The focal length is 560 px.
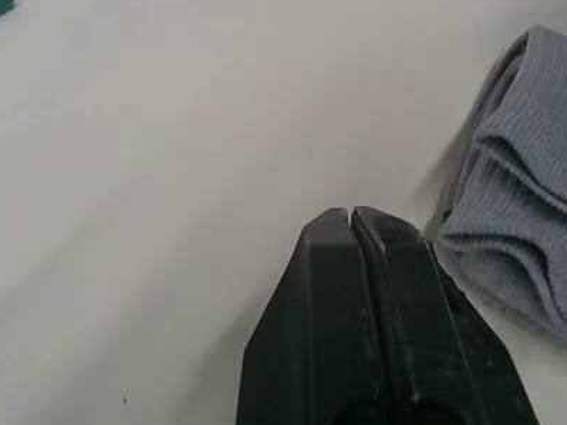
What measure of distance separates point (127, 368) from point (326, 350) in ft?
0.346

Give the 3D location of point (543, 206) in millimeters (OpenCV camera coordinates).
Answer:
(73, -2, 154)

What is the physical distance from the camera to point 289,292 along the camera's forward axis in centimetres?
7.4

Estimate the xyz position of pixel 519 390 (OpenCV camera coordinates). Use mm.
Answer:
(27, 20, 64)

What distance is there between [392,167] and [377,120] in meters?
0.021

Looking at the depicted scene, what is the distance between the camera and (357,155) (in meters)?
0.189

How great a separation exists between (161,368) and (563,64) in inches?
5.98

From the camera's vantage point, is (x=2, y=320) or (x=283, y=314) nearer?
(x=283, y=314)

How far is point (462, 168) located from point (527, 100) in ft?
0.093

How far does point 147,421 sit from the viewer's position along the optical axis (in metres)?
0.147

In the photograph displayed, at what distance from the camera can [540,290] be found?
5.66 inches

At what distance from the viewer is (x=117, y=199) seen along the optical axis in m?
0.179

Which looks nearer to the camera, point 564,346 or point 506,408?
point 506,408

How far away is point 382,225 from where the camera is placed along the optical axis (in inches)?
3.24

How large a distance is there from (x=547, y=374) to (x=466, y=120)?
9.0 centimetres

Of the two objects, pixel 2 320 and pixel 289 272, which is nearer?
pixel 289 272

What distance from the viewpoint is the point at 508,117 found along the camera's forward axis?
0.158m

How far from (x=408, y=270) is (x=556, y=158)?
4.13 inches

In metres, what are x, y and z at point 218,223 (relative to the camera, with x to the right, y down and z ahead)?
(-0.020, 0.003, 0.175)

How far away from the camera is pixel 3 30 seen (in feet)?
0.711

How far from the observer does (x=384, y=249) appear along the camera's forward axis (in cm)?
7.5
